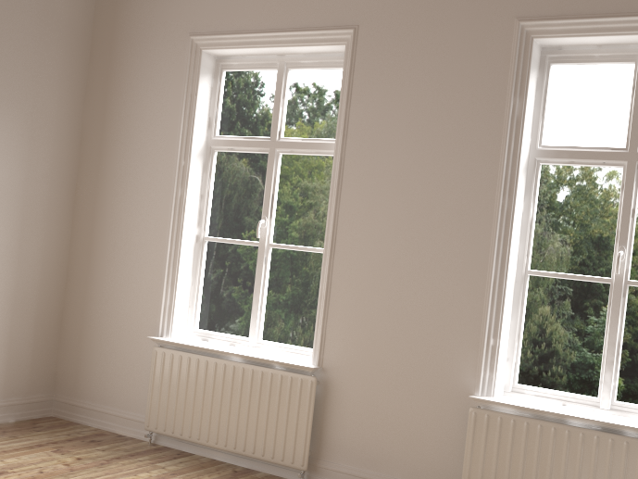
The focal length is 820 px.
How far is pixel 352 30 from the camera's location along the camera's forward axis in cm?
470

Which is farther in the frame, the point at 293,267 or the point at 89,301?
the point at 89,301

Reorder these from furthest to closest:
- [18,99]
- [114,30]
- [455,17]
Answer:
[114,30], [18,99], [455,17]

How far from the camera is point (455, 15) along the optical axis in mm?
4385

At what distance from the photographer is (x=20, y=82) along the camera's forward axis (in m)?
5.34

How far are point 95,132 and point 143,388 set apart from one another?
177 centimetres

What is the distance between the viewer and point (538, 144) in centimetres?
428

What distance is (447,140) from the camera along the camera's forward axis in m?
4.35

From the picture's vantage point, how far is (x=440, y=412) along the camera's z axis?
4260 millimetres

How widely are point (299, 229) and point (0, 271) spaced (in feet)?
6.34

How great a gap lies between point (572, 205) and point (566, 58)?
30.1 inches

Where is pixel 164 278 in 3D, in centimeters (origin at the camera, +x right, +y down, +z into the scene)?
(-98, 25, 529)

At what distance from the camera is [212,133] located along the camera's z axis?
5.41 m

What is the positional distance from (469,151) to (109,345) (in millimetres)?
2752

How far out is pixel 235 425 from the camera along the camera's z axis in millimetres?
4833

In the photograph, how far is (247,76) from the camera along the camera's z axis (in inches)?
210

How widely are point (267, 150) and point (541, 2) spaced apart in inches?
74.9

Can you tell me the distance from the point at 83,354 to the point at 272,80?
224 centimetres

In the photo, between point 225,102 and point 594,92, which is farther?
point 225,102

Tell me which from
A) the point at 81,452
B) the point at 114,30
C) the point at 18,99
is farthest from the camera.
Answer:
the point at 114,30

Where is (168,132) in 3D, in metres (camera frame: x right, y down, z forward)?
(-0.97, -0.68, 5.37)

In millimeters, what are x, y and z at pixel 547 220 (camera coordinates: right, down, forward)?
(1198, -98, 4251)
